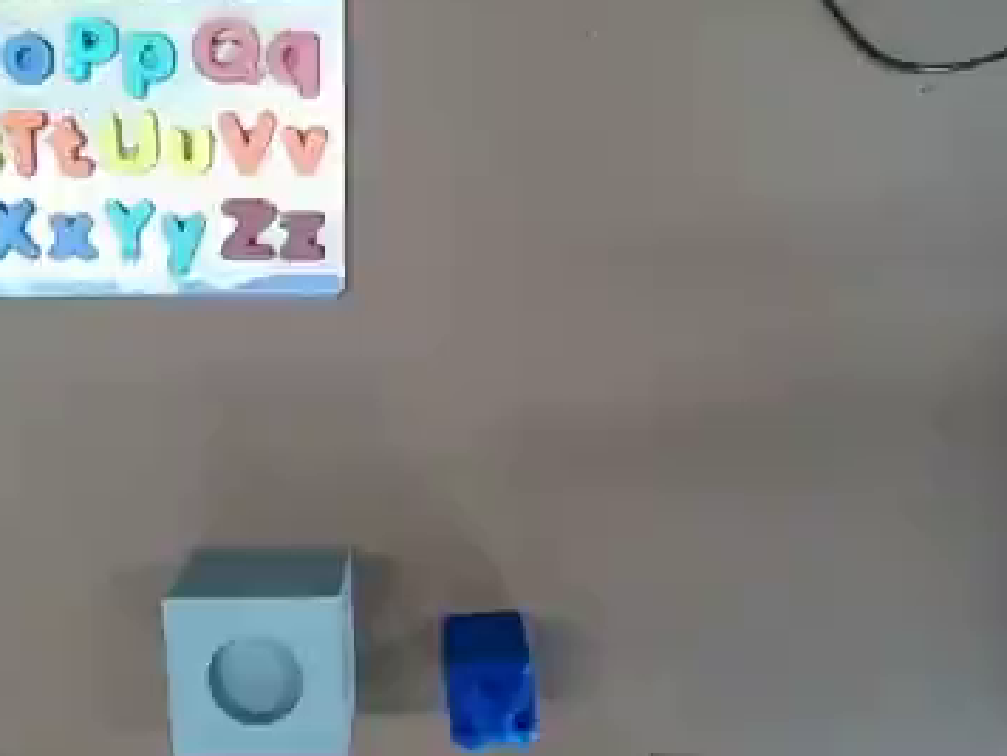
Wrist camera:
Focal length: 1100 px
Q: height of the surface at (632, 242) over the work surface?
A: 0.0 cm
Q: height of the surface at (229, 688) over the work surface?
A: 6.5 cm
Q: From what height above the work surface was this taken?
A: 59.6 cm
